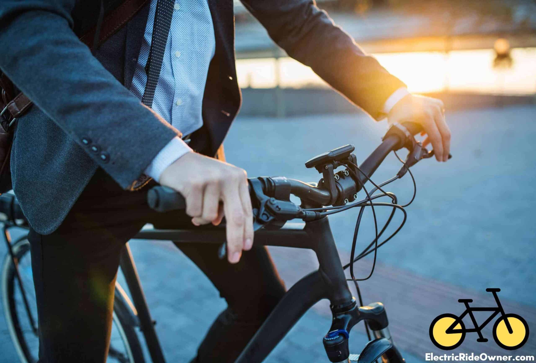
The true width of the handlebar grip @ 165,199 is 3.6 centimetres.
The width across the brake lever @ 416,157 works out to 2.9 centimetres.
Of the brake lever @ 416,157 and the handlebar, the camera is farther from the brake lever.
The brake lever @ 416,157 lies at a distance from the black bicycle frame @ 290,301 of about 41.5 centimetres.
